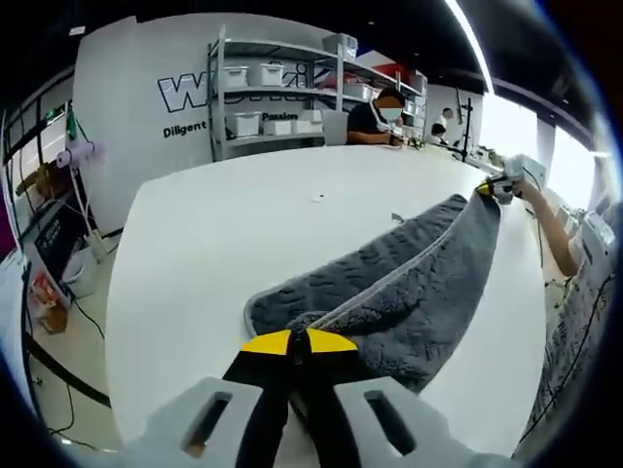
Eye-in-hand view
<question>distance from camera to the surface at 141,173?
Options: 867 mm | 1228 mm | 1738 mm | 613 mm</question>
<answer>1738 mm</answer>
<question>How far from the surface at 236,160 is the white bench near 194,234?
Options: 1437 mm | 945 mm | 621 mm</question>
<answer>621 mm</answer>
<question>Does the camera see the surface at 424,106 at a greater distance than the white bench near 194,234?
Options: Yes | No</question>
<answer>Yes</answer>
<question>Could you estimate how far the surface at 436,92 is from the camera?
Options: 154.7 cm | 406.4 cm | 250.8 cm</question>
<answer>406.4 cm</answer>
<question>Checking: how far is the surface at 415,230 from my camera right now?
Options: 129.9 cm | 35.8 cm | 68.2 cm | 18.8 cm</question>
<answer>35.8 cm</answer>
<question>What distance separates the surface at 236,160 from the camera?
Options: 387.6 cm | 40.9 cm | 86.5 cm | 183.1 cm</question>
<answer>86.5 cm</answer>
